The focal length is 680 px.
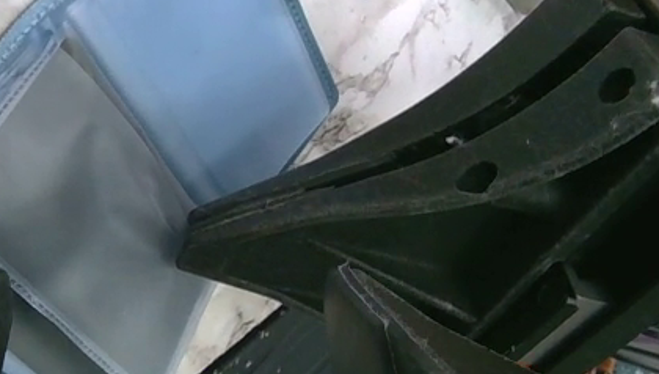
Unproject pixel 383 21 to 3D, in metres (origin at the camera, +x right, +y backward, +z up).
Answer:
(0.023, -0.317, 0.075)

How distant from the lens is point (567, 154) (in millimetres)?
150

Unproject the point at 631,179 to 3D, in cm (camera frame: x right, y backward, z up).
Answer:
(6.1, -15.3, 0.1)

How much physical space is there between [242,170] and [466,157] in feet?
0.278

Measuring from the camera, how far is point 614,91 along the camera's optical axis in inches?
5.95

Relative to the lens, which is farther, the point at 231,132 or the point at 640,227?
the point at 231,132

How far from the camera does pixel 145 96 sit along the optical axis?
7.31 inches

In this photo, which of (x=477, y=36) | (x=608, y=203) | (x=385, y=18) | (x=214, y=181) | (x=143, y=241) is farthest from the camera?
(x=477, y=36)

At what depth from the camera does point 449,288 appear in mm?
184

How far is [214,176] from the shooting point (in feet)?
0.697

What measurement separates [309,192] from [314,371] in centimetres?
16.9

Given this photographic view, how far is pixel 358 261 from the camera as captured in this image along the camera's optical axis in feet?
0.593

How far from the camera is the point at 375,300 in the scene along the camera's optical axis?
0.402 feet

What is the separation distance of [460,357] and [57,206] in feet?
0.342

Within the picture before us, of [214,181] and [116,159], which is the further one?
[214,181]

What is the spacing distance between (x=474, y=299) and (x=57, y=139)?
112 millimetres

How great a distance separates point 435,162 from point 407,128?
0.052 feet

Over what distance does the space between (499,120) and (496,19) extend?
289mm

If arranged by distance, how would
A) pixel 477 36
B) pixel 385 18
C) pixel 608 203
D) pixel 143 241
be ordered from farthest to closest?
pixel 477 36, pixel 385 18, pixel 143 241, pixel 608 203

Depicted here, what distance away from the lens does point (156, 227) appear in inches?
7.25

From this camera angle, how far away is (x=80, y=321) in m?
0.162

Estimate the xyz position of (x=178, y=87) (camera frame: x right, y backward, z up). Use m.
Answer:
(-0.044, -0.195, 0.029)

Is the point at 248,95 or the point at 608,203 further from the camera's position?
the point at 248,95
